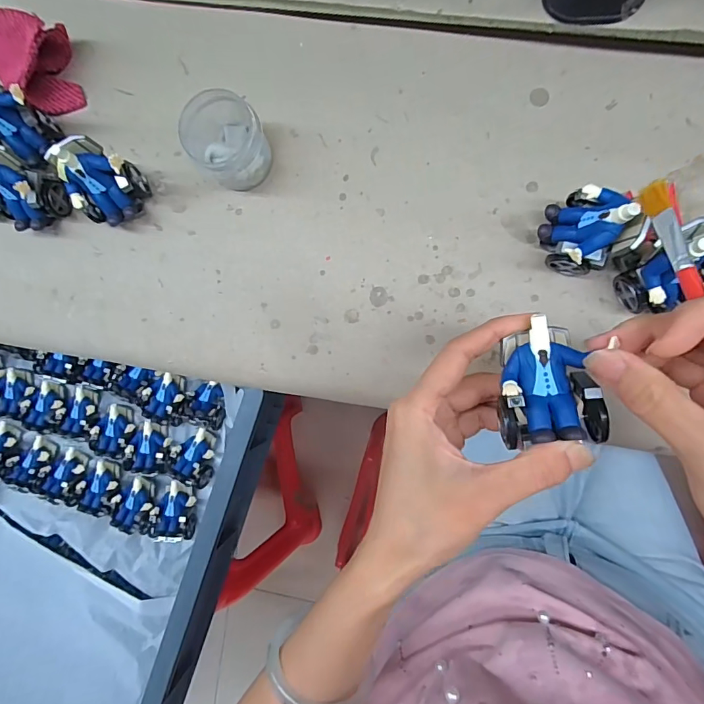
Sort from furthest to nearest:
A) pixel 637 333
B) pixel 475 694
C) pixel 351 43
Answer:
pixel 351 43, pixel 475 694, pixel 637 333

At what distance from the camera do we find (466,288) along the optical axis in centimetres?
30.8

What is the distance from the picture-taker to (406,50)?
0.317 metres

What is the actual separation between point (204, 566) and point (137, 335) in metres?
0.257

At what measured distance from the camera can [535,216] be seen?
302 millimetres

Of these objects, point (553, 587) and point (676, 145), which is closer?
point (676, 145)

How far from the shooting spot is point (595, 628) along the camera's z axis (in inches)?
11.69

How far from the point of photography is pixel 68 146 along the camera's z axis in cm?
29.1

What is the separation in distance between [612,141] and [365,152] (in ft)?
0.557

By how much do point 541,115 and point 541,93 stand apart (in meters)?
0.015

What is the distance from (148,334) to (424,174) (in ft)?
0.792

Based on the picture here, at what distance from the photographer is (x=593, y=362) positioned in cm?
19.3

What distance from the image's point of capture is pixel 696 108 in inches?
11.46

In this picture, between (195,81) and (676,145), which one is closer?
(676,145)

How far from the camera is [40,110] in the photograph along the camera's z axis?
34.6 centimetres

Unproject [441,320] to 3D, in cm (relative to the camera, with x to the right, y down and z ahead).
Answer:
(6.3, -2.3, 31.0)

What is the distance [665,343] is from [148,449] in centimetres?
51.5

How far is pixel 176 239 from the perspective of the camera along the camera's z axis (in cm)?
34.1

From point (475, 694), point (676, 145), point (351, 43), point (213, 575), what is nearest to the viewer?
point (475, 694)

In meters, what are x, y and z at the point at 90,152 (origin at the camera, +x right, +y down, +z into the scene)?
(-0.181, -0.138, 0.303)

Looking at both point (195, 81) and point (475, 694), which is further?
point (195, 81)

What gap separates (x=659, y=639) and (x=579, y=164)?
334mm

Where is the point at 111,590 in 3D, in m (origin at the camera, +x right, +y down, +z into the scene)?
(-0.285, 0.282, 0.517)
